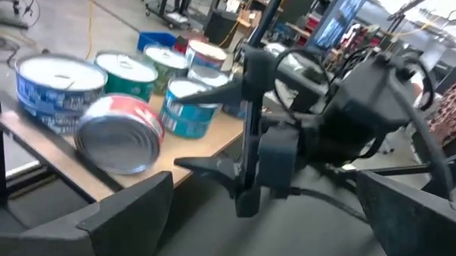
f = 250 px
The gripper should point straight at the blue tuna tin located at (61, 82). How far must it move in each in-plane direction?
Left 20.9 cm; up 2.3 cm

tool tip to the round tin located at (119, 133), distance please
20.0 cm

Does reaching the teal tin located at (131, 74) mean moving the hand left or right?
Left

In the gripper's own coordinates, how far up or down is the teal tin located at (131, 74) from its approach axis?
Up 2.3 cm

Is the blue tuna tin located at (61, 82) beyond where the jaws end up after a 40 cm advance along their pointing direction?
No

Determine the axial distance between the fingertips and the teal tin located at (131, 74).
25.4 cm

